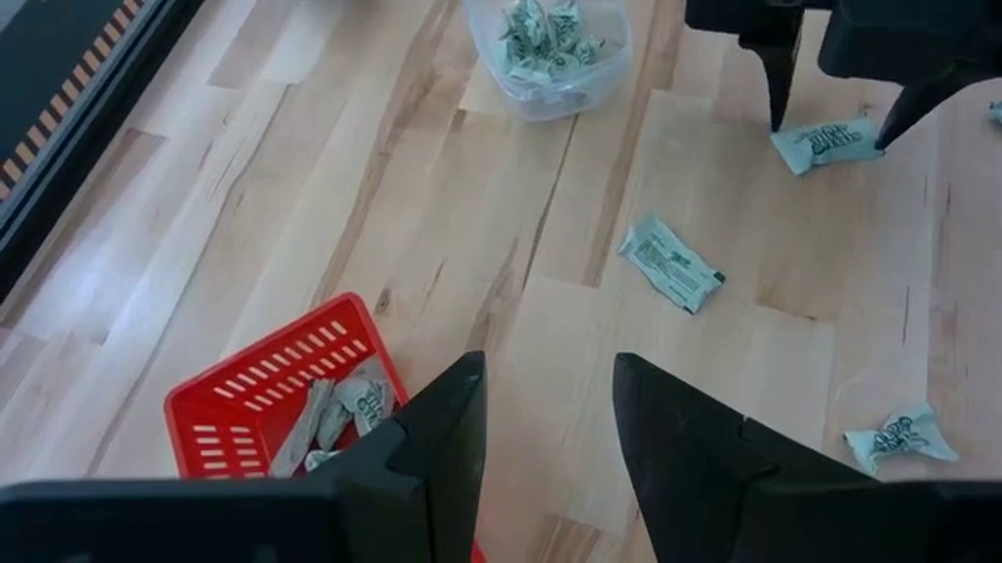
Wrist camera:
<question>Assuming the axes x right, y down, z forward, what is the location of the green-and-white packet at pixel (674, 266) in meters relative to the camera?</question>
<answer>0.100, -0.012, 0.300</answer>
